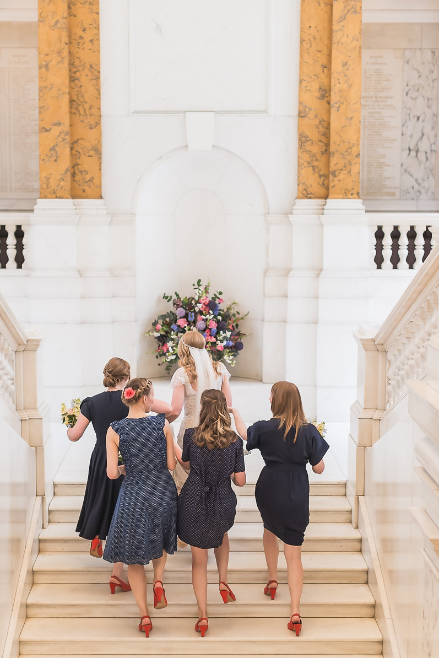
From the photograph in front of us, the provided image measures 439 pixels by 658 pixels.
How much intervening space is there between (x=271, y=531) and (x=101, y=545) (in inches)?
52.0

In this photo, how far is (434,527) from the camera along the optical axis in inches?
156

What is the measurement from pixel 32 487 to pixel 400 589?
275 centimetres

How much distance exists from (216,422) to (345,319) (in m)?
4.16

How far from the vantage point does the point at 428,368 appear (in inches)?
172

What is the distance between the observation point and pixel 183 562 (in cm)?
587

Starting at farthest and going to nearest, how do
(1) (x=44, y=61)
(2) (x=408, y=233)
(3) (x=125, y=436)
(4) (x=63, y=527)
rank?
(2) (x=408, y=233) > (1) (x=44, y=61) > (4) (x=63, y=527) > (3) (x=125, y=436)

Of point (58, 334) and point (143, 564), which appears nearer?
point (143, 564)

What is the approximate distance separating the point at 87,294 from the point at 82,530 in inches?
150

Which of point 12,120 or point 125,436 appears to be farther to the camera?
point 12,120

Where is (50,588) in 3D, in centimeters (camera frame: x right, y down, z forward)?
(-119, 182, 575)

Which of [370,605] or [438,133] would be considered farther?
[438,133]

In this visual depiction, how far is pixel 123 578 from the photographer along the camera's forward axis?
18.8ft

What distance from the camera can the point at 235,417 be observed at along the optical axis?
5344mm

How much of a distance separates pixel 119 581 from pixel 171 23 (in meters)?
5.71

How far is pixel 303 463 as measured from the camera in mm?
5179

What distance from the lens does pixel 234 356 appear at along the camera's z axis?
9778 mm

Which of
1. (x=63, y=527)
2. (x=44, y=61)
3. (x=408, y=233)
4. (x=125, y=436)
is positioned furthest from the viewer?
(x=408, y=233)

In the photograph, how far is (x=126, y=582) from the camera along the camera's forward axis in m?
5.69

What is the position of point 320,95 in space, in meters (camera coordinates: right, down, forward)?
(1.07, -2.47, 8.73)

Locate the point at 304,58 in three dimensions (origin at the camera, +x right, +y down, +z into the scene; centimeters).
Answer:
(89, -284, 865)

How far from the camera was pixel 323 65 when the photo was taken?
342 inches

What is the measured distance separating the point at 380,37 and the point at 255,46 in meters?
2.86
